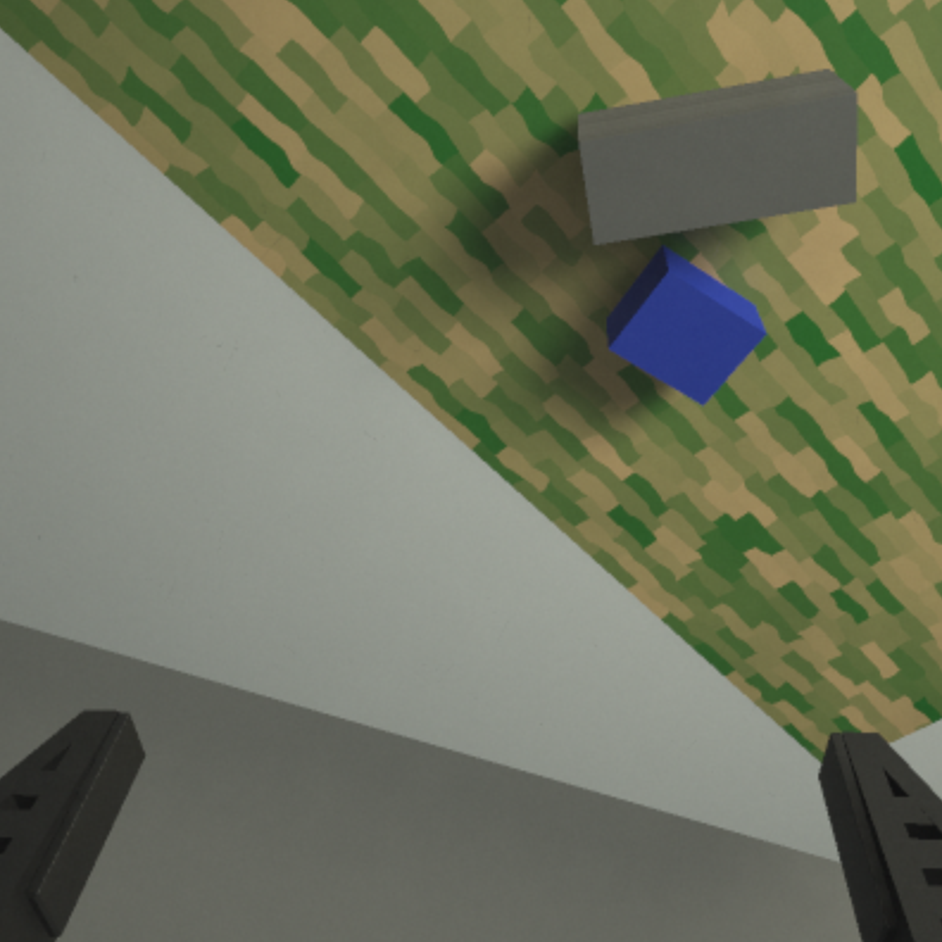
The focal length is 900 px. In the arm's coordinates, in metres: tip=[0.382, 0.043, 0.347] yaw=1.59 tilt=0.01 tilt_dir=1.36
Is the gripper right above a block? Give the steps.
Block: at (719, 155)
Going straight down, the gripper lands at: (537, 127)
Offset right in the image ≈ 0.070 m
Offset up in the image ≈ 0.001 m
Image right, in the arm's axes = (cos(yaw), sin(yaw)) = (cos(1.59), sin(1.59)) = (-0.019, 1.000)
Image up, in the arm's axes = (-sin(yaw), cos(yaw)) = (-1.000, -0.019)
Move = offset right × image right + offset up × image up = 0.070 × (-0.019, 1.000) + 0.001 × (-1.000, -0.019) = (-0.002, 0.070) m
Goal = tip + move = (0.382, 0.043) + (-0.002, 0.070) = (0.380, 0.113) m
Distance to move = √((-0.002)² + 0.070²) = 0.070 m
Lined up (within 0.02 m)? 0.070 ≥ 0.02, so no
